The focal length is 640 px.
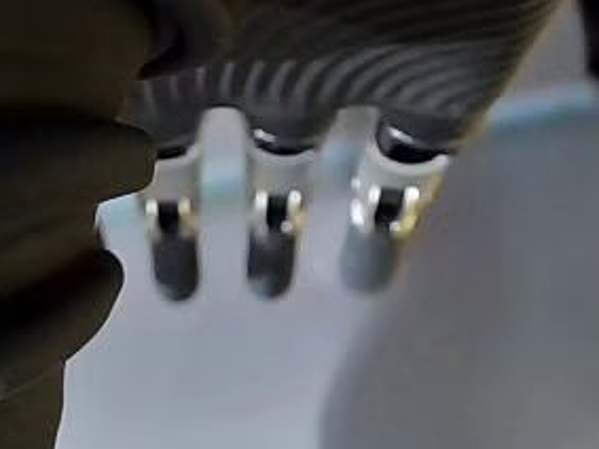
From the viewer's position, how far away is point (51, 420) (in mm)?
73

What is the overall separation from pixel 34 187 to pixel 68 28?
14 millimetres

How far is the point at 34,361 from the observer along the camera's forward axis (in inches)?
2.45

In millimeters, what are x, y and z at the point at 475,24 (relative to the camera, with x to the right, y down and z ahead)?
(22, -25, 95)

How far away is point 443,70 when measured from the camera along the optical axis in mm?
104

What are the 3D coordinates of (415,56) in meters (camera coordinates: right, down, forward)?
(0.016, -0.022, 0.100)

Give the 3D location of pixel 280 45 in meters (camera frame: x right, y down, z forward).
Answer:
(-0.003, -0.023, 0.094)

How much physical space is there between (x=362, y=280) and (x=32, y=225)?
0.142 metres

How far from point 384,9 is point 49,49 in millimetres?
47

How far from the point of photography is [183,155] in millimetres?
146

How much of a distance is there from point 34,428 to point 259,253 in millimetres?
128

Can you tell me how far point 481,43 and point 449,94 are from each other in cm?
1.1

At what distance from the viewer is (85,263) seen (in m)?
0.072

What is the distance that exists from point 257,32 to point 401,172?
0.071 meters

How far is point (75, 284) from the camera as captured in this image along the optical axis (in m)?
0.069

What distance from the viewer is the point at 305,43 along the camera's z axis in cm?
9.5

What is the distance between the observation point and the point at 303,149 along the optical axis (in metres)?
0.158

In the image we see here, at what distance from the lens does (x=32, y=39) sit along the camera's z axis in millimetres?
56
